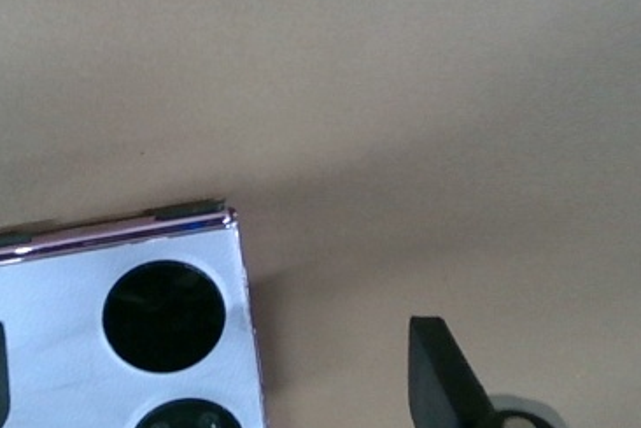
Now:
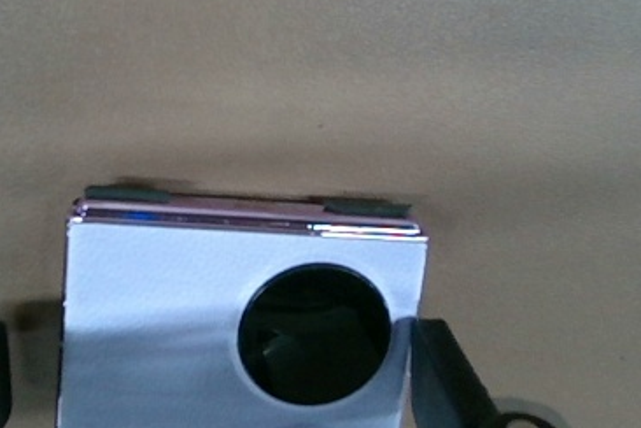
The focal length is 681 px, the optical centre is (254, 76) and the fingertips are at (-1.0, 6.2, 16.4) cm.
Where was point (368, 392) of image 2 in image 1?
[220, 351]
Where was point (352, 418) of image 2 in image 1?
[214, 374]
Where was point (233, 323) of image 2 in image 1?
[98, 322]
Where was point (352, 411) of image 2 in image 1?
[212, 369]
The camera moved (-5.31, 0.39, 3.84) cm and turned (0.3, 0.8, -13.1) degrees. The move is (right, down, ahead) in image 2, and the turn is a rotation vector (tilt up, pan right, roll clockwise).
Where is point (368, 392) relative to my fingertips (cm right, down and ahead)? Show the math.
Same point in image 1: (220, 351)
Lens distortion: small
Corrected for the turn = (220, 351) rotated by (-0.3, -0.8, 13.1) degrees = (148, 340)
Disparity in x = 148 - 368 = -220 px
Pixels from centre = 148 - 254 = -106 px
Depth = (focal length * move right - pixels from centre * move ahead) / disparity = (681 * (-5.31) - (-106) * 3.84) / (-220) = (-3616.11 - (-407.04)) / (-220) = -3209.07 / (-220) = 14.6 cm
Right of the camera = (x - centre x) * depth / focal length = (368 - 254) * 14.6 / 681 = 2.4 cm
Down from the camera = (y - centre y) * depth / focal length = (392 - 76) * 14.6 / 681 = 6.8 cm
Offset = (right, down, depth) - fingertips = (2.4, 6.8, 14.6) - (-1.0, 6.2, 16.4) = (3.4, 0.6, -1.8) cm
Would closing now pinch that exact spot? maybe
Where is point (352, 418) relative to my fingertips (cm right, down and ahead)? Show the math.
Same point in image 1: (214, 374)
Lens distortion: small
Corrected for the turn = (214, 374) rotated by (-0.3, -0.8, 13.1) degrees = (137, 361)
Disparity in x = 137 - 352 = -215 px
Pixels from centre = 137 - 254 = -117 px
Depth = (focal length * move right - pixels from centre * move ahead) / disparity = (681 * (-5.31) - (-117) * 3.84) / (-215) = (-3616.11 - (-449.28)) / (-215) = -3166.83 / (-215) = 14.7 cm
Right of the camera = (x - centre x) * depth / focal length = (352 - 254) * 14.7 / 681 = 2.1 cm
Down from the camera = (y - centre y) * depth / focal length = (418 - 76) * 14.7 / 681 = 7.4 cm
Offset = (right, down, depth) - fingertips = (2.1, 7.4, 14.7) - (-1.0, 6.2, 16.4) = (3.1, 1.2, -1.7) cm
Would closing now pinch that exact spot? maybe
